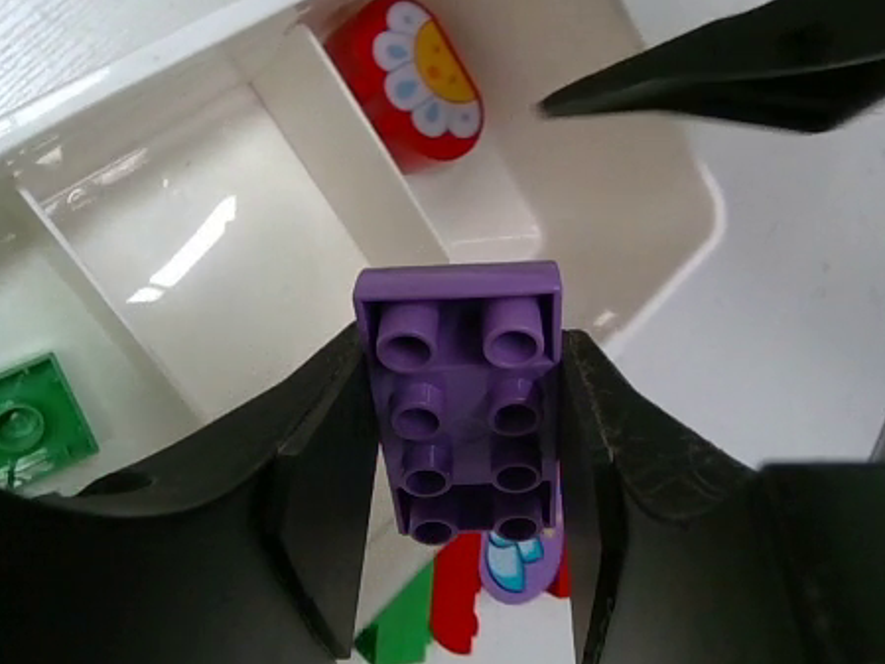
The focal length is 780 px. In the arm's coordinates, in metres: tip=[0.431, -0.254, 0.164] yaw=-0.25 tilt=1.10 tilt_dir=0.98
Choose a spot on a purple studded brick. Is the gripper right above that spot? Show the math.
Purple studded brick: pixel (462, 339)
Where the gripper would land: (469, 344)
Offset right in the image ≈ -0.012 m
Offset up in the image ≈ 0.001 m
Image right, in the arm's axes = (cos(yaw), sin(yaw)) = (cos(-0.25), sin(-0.25)) = (0.969, -0.247)
Image up, in the arm's axes = (-sin(yaw), cos(yaw)) = (0.247, 0.969)
Move = offset right · image right + offset up · image up = -0.012 · (0.969, -0.247) + 0.001 · (0.247, 0.969) = (-0.011, 0.004) m
Target = tip + move = (0.431, -0.254) + (-0.011, 0.004) = (0.420, -0.250) m
Distance to move = √((-0.011)² + 0.004²) = 0.012 m
Lined up (within 0.02 m)? 0.012 < 0.02, so yes
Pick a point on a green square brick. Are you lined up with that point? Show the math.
Green square brick: pixel (14, 428)
Where the gripper would land: (469, 344)
Offset right in the image ≈ -0.072 m
Offset up in the image ≈ -0.024 m
Image right, in the arm's axes = (cos(yaw), sin(yaw)) = (cos(-0.25), sin(-0.25)) = (0.969, -0.247)
Image up, in the arm's axes = (-sin(yaw), cos(yaw)) = (0.247, 0.969)
Move = offset right · image right + offset up · image up = -0.072 · (0.969, -0.247) + (-0.024) · (0.247, 0.969) = (-0.076, -0.005) m
Target = tip + move = (0.431, -0.254) + (-0.076, -0.005) = (0.355, -0.259) m
Distance to move = √((-0.076)² + (-0.005)²) = 0.076 m
Lined up (within 0.02 m)? 0.076 ≥ 0.02, so no
